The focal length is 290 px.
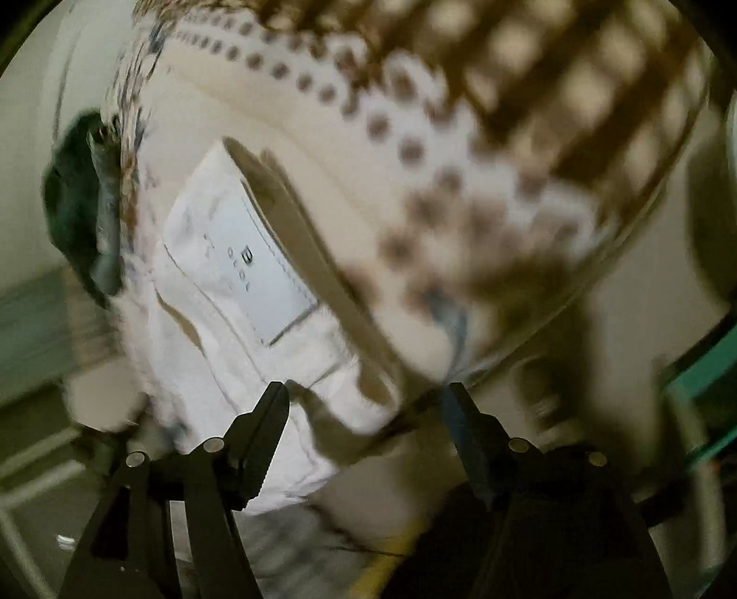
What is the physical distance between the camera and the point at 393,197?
102 millimetres

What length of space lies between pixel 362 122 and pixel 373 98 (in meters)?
0.011

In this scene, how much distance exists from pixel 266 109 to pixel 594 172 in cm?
14.0

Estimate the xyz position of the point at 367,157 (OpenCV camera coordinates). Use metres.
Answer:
(0.000, -0.055, 0.102)

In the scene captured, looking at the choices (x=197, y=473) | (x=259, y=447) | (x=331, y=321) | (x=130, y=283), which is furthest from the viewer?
(x=130, y=283)

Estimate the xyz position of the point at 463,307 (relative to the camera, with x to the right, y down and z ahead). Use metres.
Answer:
(0.034, 0.003, 0.101)

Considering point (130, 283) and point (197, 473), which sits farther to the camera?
point (130, 283)

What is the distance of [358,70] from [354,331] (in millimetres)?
106

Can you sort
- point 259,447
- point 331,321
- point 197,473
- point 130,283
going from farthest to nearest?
point 130,283 → point 331,321 → point 259,447 → point 197,473

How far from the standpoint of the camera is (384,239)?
4.28 inches

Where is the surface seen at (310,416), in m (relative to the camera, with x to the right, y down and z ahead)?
(-0.025, 0.051, 0.118)

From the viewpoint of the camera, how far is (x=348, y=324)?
11.1cm

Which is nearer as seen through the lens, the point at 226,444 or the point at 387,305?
the point at 226,444

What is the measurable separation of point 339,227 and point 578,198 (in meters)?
0.091

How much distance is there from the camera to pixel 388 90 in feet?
0.286

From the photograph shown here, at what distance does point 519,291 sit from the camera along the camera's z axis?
8.9 cm

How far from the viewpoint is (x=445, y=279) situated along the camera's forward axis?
0.102 metres

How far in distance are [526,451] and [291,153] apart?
14.6 centimetres

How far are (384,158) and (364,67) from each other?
41mm

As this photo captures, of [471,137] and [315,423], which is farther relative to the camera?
[315,423]

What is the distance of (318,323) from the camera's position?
4.29 inches

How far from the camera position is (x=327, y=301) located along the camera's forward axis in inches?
4.27

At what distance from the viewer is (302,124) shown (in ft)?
0.358
